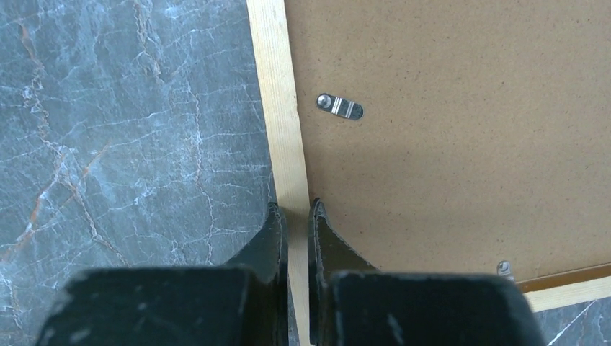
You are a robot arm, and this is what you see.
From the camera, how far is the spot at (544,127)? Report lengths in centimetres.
16.3 centimetres.

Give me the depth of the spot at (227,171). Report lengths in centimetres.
15.2 centimetres, roughly.

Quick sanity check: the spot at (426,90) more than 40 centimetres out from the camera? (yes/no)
No

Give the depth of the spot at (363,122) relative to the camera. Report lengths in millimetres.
Roughly 150 millimetres from the viewpoint.

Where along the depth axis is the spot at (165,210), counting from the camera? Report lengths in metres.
Roughly 0.153 metres from the viewpoint.

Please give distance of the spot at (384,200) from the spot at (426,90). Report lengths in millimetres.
roughly 58 millimetres

